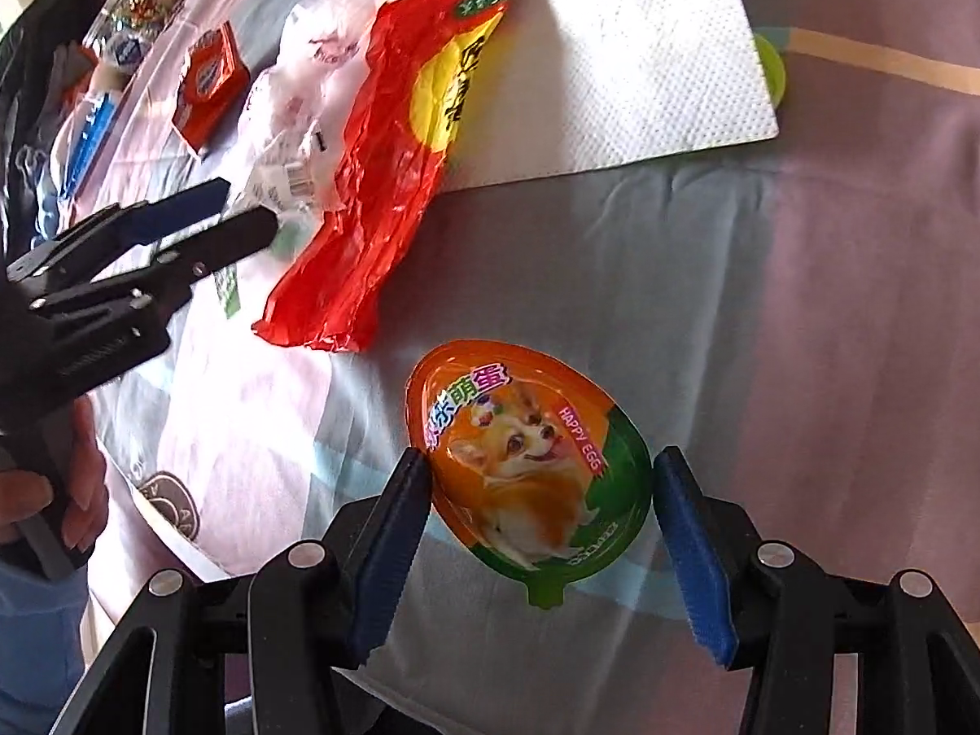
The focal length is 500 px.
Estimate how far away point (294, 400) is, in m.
0.201
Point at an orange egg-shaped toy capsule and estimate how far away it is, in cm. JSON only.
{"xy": [531, 462], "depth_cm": 10.4}
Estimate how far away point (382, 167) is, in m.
0.198
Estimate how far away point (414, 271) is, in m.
0.191
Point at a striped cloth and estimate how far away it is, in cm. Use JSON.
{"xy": [916, 316], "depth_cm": 12.6}
